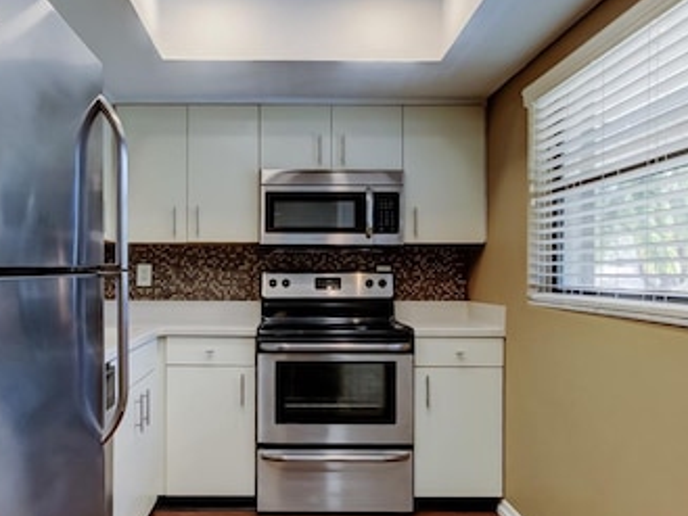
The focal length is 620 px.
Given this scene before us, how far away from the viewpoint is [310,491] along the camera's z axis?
2.92 m

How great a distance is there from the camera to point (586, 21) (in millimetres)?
2214

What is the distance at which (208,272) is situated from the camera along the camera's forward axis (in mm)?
3484

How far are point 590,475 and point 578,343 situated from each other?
445mm

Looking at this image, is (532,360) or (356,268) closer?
(532,360)

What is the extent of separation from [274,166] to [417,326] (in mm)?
1120

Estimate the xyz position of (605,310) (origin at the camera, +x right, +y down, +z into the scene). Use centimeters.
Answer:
(84, 17, 207)

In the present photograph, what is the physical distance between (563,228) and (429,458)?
1.28 m

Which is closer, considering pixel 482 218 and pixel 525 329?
pixel 525 329

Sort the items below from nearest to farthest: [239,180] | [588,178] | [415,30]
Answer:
1. [588,178]
2. [415,30]
3. [239,180]

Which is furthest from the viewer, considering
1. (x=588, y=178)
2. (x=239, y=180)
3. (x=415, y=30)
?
(x=239, y=180)

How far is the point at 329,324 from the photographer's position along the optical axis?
11.0ft

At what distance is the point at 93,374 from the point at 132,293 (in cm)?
218

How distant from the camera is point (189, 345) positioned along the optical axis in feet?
9.69

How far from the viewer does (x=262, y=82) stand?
114 inches

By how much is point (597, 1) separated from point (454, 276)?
1777 mm

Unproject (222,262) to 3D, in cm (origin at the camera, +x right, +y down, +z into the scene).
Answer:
(-70, 3, 349)

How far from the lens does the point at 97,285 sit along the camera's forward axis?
1.35 m

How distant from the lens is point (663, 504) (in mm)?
1762

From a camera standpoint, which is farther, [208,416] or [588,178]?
[208,416]

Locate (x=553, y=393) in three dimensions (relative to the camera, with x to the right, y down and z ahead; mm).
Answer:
(810, 533, 2474)

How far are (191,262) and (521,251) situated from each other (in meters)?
1.79

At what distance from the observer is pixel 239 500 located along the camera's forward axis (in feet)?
9.85
